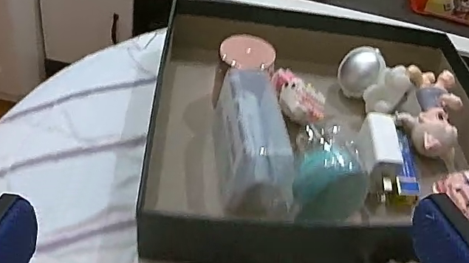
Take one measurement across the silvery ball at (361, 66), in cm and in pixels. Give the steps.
True size ≈ 4.8 cm
Endpoints: (341, 88), (378, 50)
Size in the image = √((378 − 341)² + (88 − 50)²) = 53 px
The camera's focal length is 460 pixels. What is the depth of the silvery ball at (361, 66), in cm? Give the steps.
Depth = focal length × true size / size in the image = 460 × 4.8 / 53 = 41.7 cm
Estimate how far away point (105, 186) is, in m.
0.30
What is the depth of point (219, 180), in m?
0.32
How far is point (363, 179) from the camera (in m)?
0.26
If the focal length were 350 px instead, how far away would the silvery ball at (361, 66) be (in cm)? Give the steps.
Depth = focal length × true size / size in the image = 350 × 4.8 / 53 = 31.7 cm
